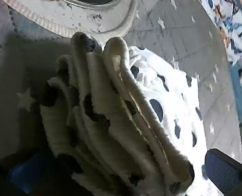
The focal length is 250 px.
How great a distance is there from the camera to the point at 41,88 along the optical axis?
179 mm

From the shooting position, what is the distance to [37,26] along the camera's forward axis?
0.191 metres

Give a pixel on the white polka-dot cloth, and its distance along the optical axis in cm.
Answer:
(126, 118), 12.8 cm

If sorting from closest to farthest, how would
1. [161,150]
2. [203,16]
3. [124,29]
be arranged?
[161,150] < [124,29] < [203,16]

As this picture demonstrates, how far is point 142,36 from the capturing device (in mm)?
323

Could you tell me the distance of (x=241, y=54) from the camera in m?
2.483

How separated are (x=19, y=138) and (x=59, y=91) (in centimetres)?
4.2

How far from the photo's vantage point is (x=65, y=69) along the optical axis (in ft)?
0.544

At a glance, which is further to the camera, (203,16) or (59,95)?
(203,16)

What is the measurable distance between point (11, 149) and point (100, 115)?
63mm

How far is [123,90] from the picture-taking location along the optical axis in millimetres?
133

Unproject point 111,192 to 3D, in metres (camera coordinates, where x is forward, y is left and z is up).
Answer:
(0.142, 0.006, -0.056)

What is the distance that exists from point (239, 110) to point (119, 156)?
2547 mm

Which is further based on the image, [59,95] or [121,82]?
[59,95]

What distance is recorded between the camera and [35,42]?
0.612ft

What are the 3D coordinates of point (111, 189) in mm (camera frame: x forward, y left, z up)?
(142, 6, -54)

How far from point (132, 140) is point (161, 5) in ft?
1.156

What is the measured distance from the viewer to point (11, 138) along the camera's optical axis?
0.484ft
